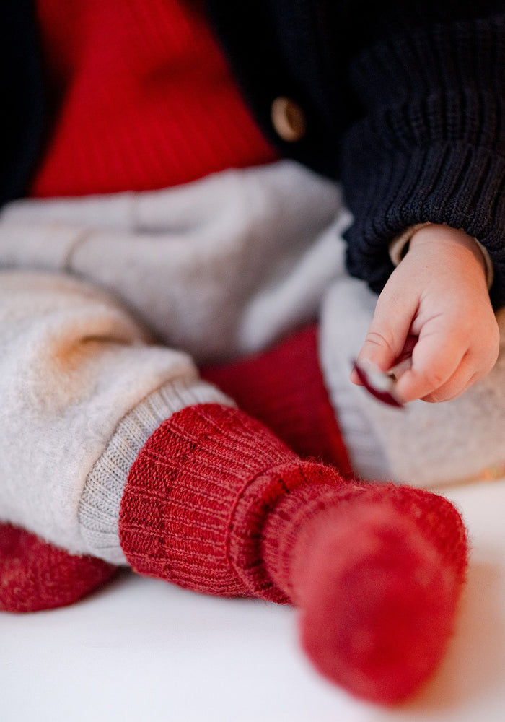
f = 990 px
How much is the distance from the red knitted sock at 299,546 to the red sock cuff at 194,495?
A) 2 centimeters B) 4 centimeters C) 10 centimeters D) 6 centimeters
D)

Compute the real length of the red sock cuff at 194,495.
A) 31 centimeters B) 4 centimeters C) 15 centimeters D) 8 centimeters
D)

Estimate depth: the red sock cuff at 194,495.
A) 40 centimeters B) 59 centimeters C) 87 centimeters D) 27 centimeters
A)

